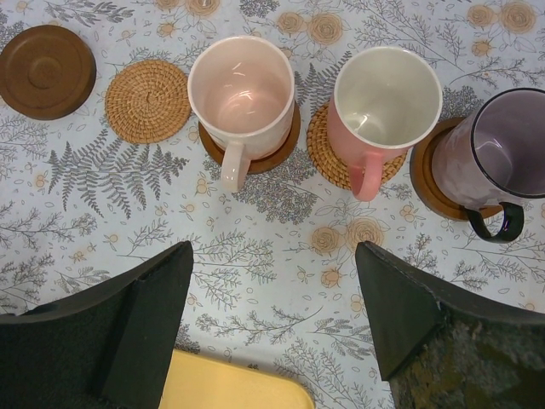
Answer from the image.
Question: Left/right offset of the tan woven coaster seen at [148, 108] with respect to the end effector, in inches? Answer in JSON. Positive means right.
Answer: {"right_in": -5.5}

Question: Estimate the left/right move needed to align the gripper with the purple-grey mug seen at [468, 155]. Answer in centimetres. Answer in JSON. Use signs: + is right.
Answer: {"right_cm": 15.5}

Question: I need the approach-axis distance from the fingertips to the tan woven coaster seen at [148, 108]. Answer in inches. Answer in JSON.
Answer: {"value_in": 9.3}

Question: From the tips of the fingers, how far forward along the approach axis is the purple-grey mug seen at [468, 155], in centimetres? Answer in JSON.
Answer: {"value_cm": 12.1}

